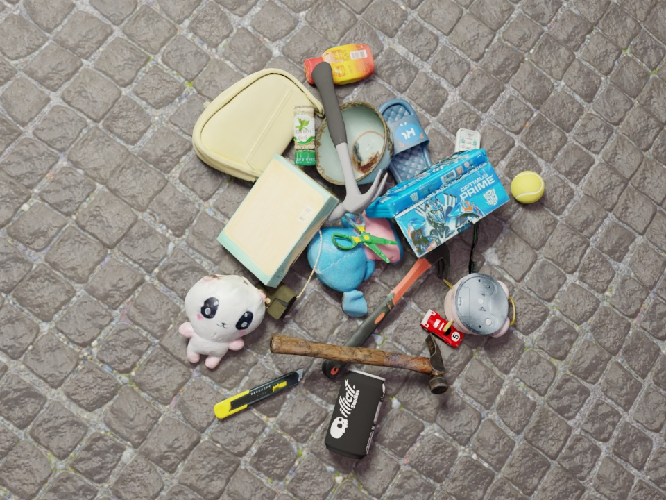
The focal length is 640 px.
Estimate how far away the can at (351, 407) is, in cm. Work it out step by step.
Endpoints: (369, 373), (344, 456)
True size ≈ 15.5 cm
Size in the image = sqrt((369 - 344)^2 + (456 - 373)^2) = 87 px
Depth = focal length * true size / size in the image = 640 * 15.5 / 87 = 114.0 cm
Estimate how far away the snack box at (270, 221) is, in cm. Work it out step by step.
Endpoints: (308, 175), (244, 266)
True size ≈ 19.7 cm
Size in the image = sqrt((308 - 244)^2 + (266 - 175)^2) = 111 px
Depth = focal length * true size / size in the image = 640 * 19.7 / 111 = 113.6 cm
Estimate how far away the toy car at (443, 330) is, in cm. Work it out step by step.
Endpoints: (424, 316), (461, 340)
True size ≈ 8.7 cm
Size in the image = sqrt((461 - 424)^2 + (340 - 316)^2) = 44 px
Depth = focal length * true size / size in the image = 640 * 8.7 / 44 = 126.5 cm
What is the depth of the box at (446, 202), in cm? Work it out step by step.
Endpoints: (368, 217), (482, 148)
True size ≈ 24.6 cm
Size in the image = sqrt((482 - 368)^2 + (217 - 148)^2) = 133 px
Depth = focal length * true size / size in the image = 640 * 24.6 / 133 = 118.4 cm
